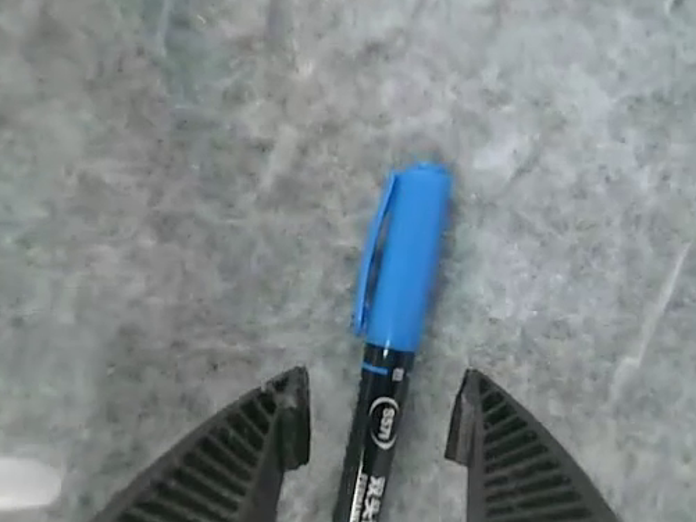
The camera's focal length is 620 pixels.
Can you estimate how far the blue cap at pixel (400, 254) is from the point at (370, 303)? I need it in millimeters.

14 millimeters

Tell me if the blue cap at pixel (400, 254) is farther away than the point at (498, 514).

yes

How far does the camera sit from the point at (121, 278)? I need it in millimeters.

146 millimeters

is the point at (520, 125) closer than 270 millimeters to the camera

yes

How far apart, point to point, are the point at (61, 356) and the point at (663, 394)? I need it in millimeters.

137 millimeters

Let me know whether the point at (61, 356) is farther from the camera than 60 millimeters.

yes

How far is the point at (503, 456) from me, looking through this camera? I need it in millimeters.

104 millimeters

